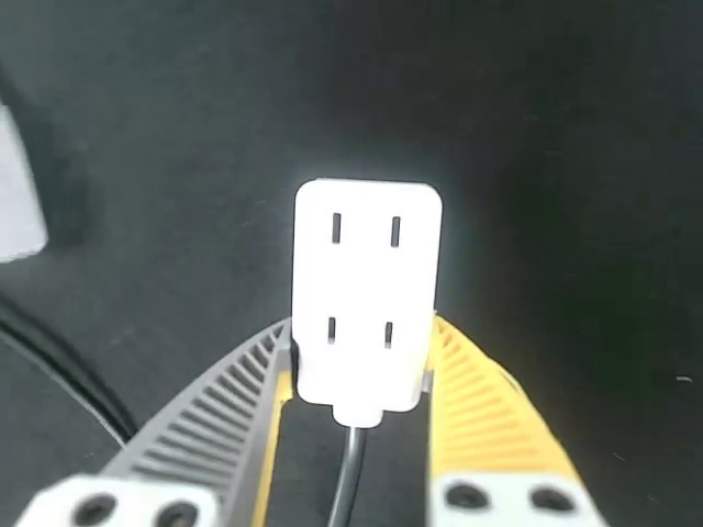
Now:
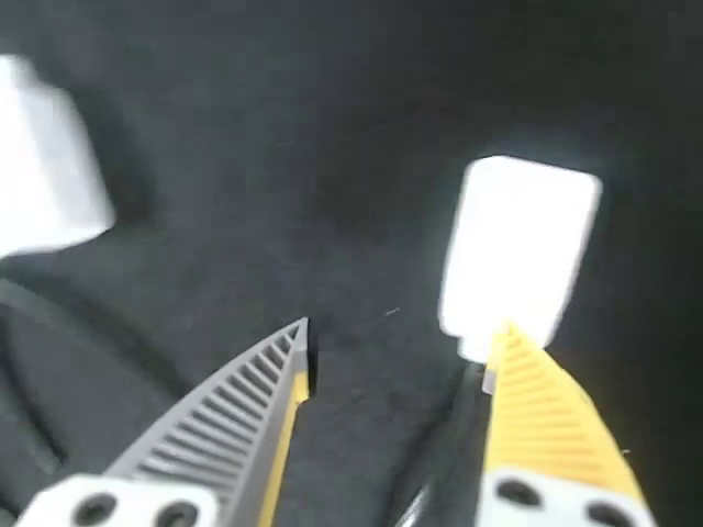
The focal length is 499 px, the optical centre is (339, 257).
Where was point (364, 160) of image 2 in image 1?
hidden
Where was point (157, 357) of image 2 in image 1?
[91, 372]
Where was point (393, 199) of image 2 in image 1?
hidden
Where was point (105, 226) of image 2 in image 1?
[44, 251]
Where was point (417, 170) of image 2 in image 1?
hidden
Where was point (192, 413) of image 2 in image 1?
on the gripper
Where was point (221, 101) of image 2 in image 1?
[173, 145]
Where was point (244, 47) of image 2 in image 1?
[200, 97]
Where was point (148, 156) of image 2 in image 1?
[93, 186]
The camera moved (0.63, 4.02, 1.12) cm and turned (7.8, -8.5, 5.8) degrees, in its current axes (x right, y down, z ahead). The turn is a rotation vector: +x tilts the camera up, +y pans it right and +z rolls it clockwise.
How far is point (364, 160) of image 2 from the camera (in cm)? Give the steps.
Same point in image 1: hidden, so can't triangulate
Estimated depth ≈ 15.4 cm
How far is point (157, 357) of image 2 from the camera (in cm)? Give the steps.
Same point in image 1: (91, 372)
Lens distortion: small
With the camera's turn undone = (91, 372) rotated by (-7.8, 8.5, -5.8) degrees = (185, 458)
Parallax in y = 458 − 357 = 101 px
Pixels from centre = 458 − 257 = 201 px
Depth = (focal length × move down − pixels from centre × move ahead) / parallax = (499 × 4.02 − 201 × 1.12) / 101 = (2005.98 − 225.12) / 101 = 1780.86 / 101 = 17.6 cm
